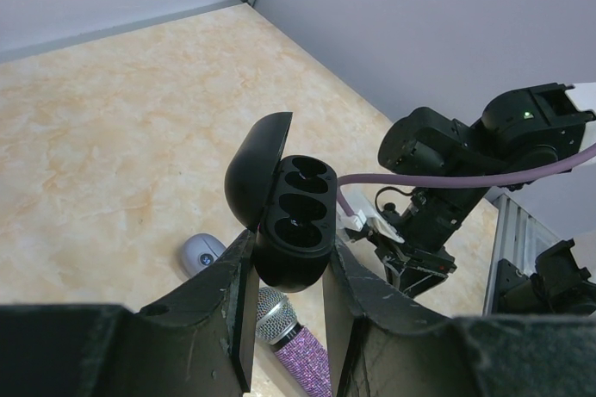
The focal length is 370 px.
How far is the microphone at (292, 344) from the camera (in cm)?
37.0
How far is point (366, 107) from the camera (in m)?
0.780
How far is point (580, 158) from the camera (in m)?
0.320
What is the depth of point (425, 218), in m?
0.399
